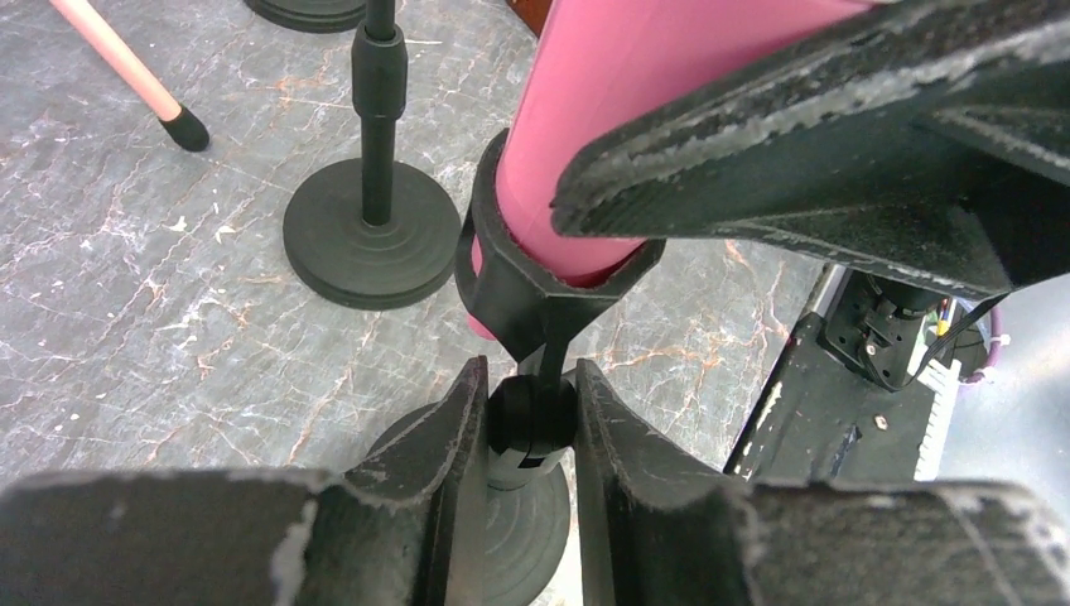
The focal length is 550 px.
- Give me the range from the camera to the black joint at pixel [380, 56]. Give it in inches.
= 9.0
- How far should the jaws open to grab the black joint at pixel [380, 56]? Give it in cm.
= 2.3
